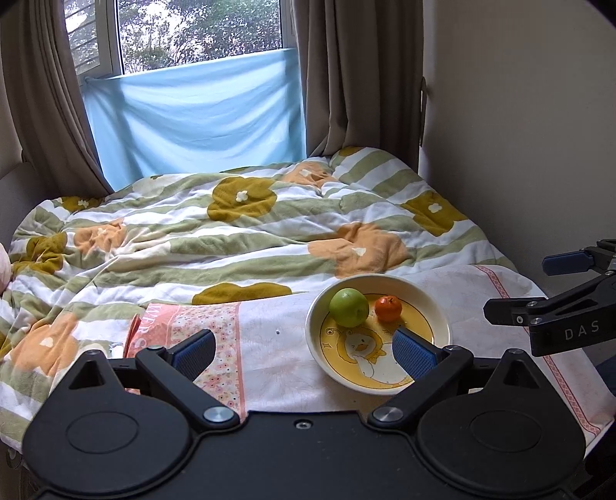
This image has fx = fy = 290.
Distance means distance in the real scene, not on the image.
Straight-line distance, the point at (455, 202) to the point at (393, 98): 0.60 m.
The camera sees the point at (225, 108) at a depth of 1.29 m.
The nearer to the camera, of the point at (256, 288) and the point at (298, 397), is the point at (298, 397).
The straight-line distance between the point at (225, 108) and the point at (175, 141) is 0.32 m.
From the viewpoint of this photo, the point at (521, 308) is 0.14 m away.
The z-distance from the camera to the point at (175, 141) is 1.32 m.
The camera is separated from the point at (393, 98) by 1.21 m.
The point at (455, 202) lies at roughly 1.22 m from the camera.
